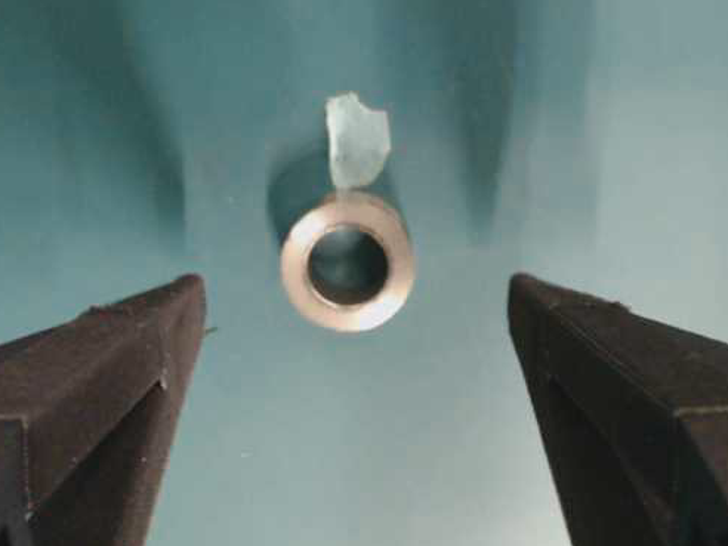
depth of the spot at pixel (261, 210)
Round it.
0.18 meters
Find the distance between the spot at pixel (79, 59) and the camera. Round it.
0.17 meters
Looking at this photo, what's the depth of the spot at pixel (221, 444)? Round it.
0.20 meters
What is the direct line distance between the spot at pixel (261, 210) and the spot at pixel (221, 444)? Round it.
0.05 meters
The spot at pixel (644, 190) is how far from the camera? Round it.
0.18 meters
